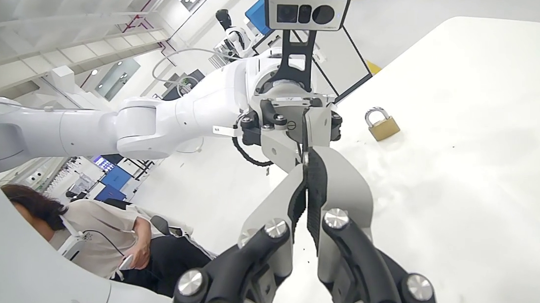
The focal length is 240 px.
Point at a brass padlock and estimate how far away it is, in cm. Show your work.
Location: (384, 129)
Endpoints: (369, 129), (390, 116)
Apparent span = √((390 − 369)² + (129 − 116)²) = 25 px
Real span ≈ 4.0 cm
Distance from the camera = focal length × real span ÷ apparent span = 240 × 4.0 ÷ 25 = 38.4 cm
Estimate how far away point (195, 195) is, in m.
3.360
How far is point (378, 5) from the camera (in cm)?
362.1
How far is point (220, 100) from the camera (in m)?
0.366
